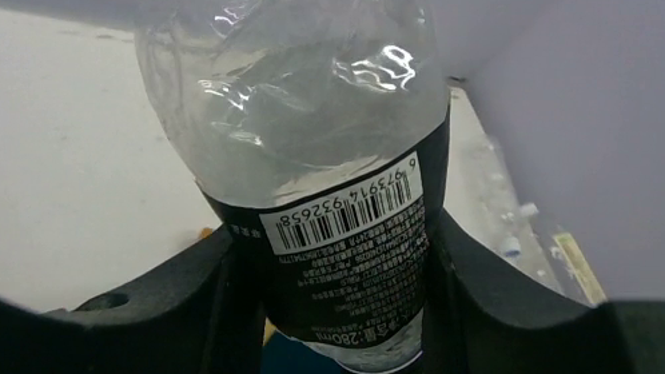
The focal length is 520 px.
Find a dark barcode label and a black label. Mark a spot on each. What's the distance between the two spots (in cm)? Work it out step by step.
Dark barcode label: at (325, 219), depth: about 9.8 cm
Black label: at (337, 258), depth: about 10.2 cm
Gap in the image plane: about 0.8 cm
Depth gap = 10.2 - 9.8 = 0.4 cm
Total distance = sqrt(gap in the image plane^2 + depth gap^2) = sqrt(0.8^2 + 0.4^2) = 0.9 cm
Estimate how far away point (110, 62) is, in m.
0.61
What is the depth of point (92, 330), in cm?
4.0
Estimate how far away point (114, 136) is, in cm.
56.0
